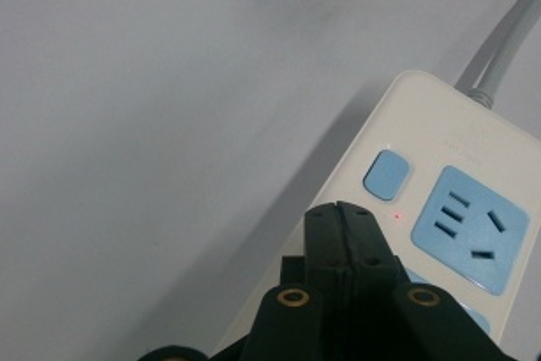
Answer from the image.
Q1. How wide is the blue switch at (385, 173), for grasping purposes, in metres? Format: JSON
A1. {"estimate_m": 0.012}

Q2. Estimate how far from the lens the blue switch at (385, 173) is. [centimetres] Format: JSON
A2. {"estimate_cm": 12.8}

